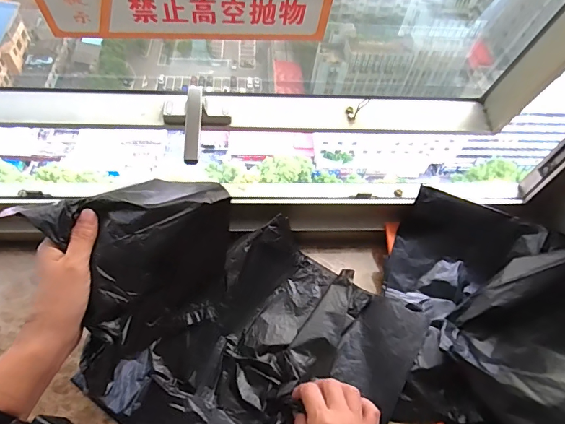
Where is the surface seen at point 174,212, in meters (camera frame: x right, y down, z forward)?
(-0.096, -0.001, 0.356)

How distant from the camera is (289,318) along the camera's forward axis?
19.68 inches

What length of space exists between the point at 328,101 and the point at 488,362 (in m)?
0.379

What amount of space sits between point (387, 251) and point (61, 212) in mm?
384

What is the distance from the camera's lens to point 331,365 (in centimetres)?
47.4

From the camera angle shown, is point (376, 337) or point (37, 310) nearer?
point (37, 310)

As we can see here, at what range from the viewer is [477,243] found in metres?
0.553

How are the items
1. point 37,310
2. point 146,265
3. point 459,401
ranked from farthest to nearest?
point 459,401
point 146,265
point 37,310

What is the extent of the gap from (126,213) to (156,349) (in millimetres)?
157

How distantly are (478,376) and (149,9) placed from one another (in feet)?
1.716

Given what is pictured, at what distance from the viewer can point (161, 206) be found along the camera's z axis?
349 mm

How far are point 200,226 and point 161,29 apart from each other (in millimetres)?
259

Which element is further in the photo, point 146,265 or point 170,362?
point 170,362

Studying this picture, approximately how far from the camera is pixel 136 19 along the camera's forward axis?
17.94 inches

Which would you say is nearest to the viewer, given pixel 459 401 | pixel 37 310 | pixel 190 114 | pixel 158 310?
pixel 37 310

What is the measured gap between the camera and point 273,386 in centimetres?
44.8

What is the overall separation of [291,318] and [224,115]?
28.3cm

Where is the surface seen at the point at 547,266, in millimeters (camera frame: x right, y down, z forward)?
(286, 58, 472)

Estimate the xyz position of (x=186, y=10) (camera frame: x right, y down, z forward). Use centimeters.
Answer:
(-11.0, -23.0, 44.8)

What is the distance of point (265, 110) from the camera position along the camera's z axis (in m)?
0.589

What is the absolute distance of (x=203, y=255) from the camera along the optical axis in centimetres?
40.6

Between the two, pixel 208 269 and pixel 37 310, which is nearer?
pixel 37 310

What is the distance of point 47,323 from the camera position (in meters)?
0.300
